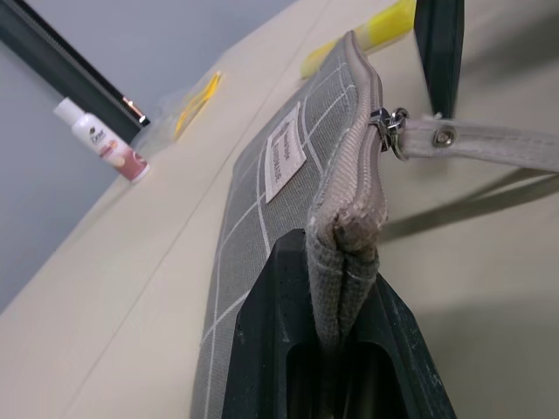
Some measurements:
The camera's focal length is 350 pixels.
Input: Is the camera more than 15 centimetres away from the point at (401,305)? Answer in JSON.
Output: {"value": false}
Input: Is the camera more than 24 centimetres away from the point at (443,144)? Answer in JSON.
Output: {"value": false}
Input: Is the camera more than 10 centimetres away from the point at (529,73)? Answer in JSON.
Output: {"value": true}
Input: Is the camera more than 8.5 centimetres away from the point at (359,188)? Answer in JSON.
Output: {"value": false}
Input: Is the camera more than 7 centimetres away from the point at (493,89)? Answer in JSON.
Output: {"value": true}
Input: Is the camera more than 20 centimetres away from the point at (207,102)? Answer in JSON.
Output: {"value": true}
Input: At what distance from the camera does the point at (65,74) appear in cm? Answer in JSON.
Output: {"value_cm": 85.2}
